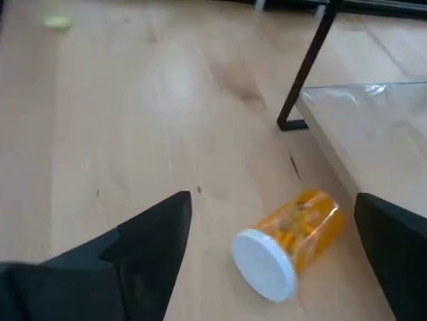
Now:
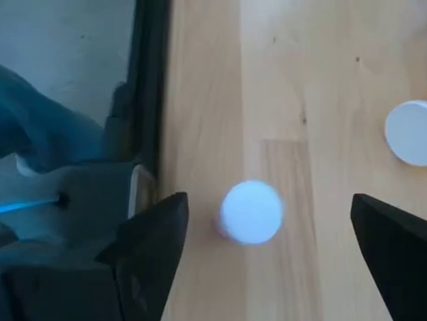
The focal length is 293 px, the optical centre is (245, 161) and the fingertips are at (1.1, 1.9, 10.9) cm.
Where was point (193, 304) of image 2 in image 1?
out of view
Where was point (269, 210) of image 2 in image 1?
out of view
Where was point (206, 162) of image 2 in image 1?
out of view
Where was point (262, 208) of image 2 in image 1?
out of view
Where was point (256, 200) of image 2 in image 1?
out of view
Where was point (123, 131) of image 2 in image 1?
out of view
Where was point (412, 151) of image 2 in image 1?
[263, 283]
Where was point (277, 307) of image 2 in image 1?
out of view
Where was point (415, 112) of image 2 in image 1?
[251, 247]
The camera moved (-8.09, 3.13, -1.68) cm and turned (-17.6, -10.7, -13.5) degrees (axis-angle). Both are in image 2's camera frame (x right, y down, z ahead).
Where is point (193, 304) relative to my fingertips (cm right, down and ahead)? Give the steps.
In image 1: out of view, so can't triangulate
Estimated depth ≈ 16.6 cm
Right of the camera = (x - centre x) * depth / focal length = (193 - 245) * 16.6 / 293 = -2.9 cm
Down from the camera = (y - centre y) * depth / focal length = (304 - 161) * 16.6 / 293 = 8.1 cm
Offset = (right, down, depth) - fingertips = (-2.9, 8.1, 16.6) - (1.1, 1.9, 10.9) = (-4.0, 6.2, 5.7) cm
Between the fingers? no
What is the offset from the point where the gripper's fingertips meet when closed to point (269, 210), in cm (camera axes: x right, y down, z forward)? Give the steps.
In image 1: out of view, so can't triangulate
Estimated depth ≈ 12.6 cm
Right of the camera = (x - centre x) * depth / focal length = (269 - 245) * 12.6 / 293 = 1.0 cm
Down from the camera = (y - centre y) * depth / focal length = (210 - 161) * 12.6 / 293 = 2.1 cm
Offset = (right, down, depth) - fingertips = (1.0, 2.1, 12.6) - (1.1, 1.9, 10.9) = (-0.1, 0.2, 1.7) cm
Between the fingers? maybe
